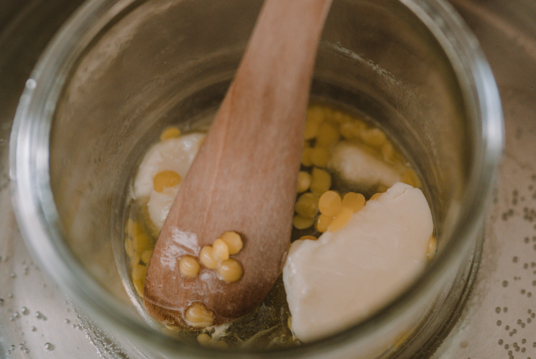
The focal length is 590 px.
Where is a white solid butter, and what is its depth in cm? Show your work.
Pixel: (358, 264)
Opposite edges: (292, 319), (426, 204)
Size in pixels = sqrt((426 - 292)**2 + (319 - 204)**2) = 177 px
True size ~ 3.7 cm
Distance from the camera = focal length * true size / size in pixels = 590 * 3.7 / 177 = 12.3 cm
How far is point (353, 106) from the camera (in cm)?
15.9
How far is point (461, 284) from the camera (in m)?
0.134
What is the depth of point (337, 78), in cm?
15.6
